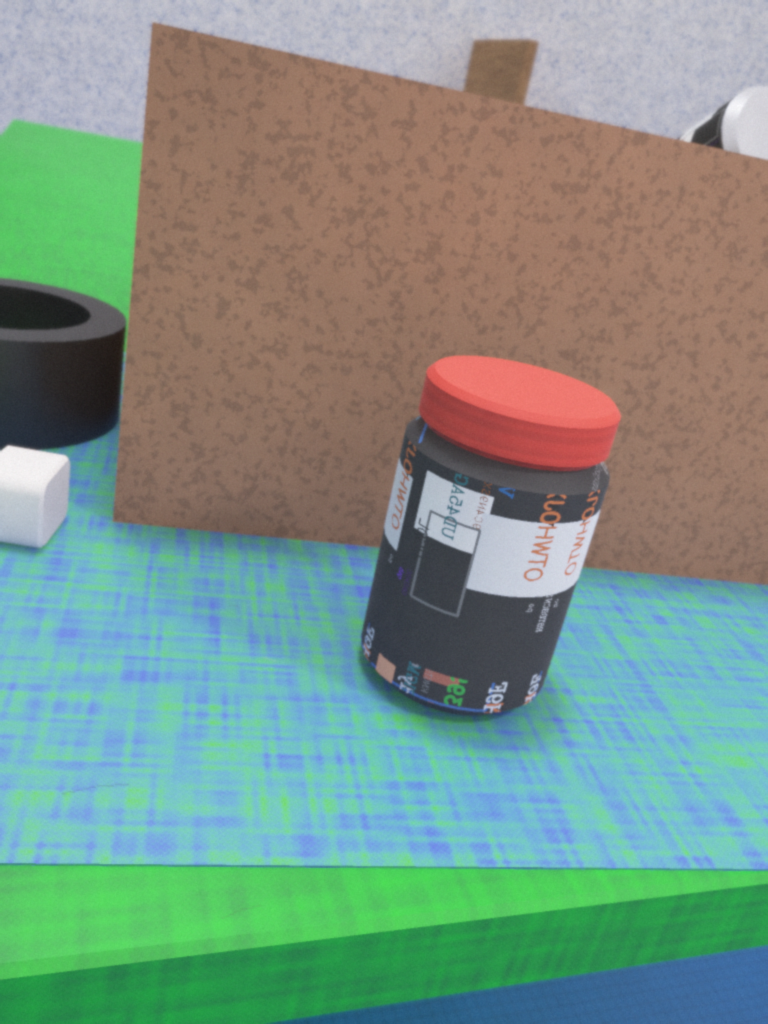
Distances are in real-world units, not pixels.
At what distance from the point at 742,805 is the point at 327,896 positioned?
0.425 feet

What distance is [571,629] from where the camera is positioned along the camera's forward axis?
33.3cm

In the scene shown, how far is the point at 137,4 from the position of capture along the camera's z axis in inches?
121.78

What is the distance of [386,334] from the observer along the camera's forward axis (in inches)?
12.83

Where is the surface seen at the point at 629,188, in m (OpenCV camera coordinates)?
(0.087, -0.115, 0.317)

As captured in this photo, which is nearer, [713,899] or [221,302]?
[713,899]

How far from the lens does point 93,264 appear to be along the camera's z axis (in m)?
0.737

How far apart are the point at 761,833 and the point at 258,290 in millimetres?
231

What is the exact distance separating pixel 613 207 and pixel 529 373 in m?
0.093

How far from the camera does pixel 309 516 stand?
353 millimetres

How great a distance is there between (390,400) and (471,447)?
10.5 cm

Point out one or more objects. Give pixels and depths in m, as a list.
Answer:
- jar (486,533): 0.240 m

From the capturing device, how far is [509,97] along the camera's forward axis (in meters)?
2.973

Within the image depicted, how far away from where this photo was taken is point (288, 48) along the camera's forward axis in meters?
3.204

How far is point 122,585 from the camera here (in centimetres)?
30.1

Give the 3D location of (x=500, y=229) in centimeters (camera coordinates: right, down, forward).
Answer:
(4.1, -10.0, 31.6)

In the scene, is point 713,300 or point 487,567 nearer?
point 487,567

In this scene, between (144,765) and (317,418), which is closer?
(144,765)
